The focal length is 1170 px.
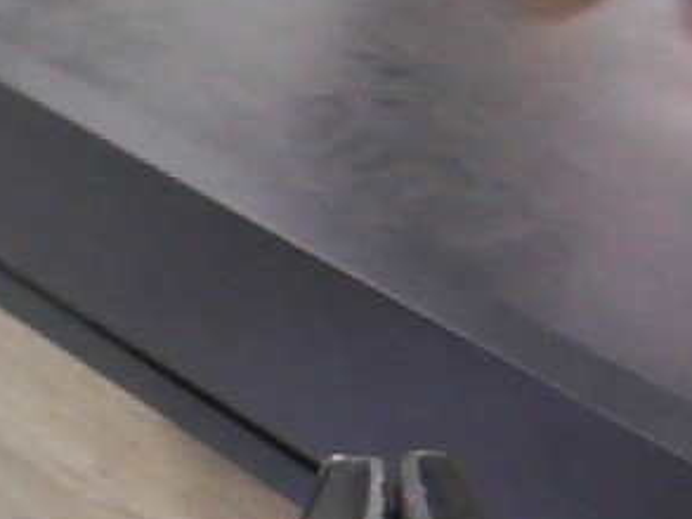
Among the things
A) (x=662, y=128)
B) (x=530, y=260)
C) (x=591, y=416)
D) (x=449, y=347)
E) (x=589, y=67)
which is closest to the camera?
(x=591, y=416)

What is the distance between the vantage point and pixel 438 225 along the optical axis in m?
0.575

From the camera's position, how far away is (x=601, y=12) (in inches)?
32.46

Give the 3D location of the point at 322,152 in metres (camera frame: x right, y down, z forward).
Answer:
(-0.013, -0.057, 0.620)

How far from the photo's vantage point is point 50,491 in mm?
769

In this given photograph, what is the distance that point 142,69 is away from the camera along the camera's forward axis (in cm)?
66.9

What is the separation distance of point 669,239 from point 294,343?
0.241m

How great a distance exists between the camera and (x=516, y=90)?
0.707 metres

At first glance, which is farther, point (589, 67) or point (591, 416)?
point (589, 67)

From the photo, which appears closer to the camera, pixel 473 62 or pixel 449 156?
pixel 449 156

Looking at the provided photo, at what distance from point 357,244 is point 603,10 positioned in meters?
0.477

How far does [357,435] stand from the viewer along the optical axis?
439 mm

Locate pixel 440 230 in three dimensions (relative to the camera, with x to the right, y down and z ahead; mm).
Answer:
(46, -14, 573)

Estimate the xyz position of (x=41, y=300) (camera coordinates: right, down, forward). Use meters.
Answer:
(-0.174, 0.024, 0.674)

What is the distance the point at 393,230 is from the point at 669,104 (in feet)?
0.810

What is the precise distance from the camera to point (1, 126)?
1.644 ft

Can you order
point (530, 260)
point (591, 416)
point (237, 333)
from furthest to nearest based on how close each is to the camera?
1. point (530, 260)
2. point (237, 333)
3. point (591, 416)

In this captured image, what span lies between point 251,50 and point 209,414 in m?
0.227

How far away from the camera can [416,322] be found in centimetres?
39.3

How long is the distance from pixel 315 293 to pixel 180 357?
0.098 m

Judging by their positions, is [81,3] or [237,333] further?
[81,3]

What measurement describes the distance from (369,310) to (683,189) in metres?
0.293

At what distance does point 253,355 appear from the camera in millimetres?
459
